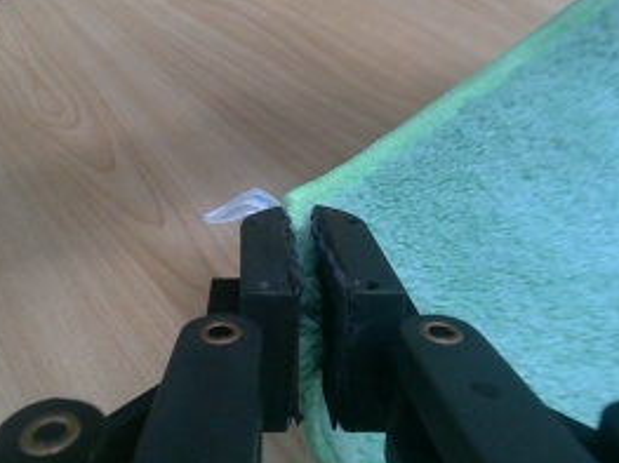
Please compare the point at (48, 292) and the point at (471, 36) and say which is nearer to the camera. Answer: the point at (48, 292)
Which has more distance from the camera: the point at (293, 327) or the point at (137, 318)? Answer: the point at (137, 318)
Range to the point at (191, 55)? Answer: 10.3in
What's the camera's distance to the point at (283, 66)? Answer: 10.1in
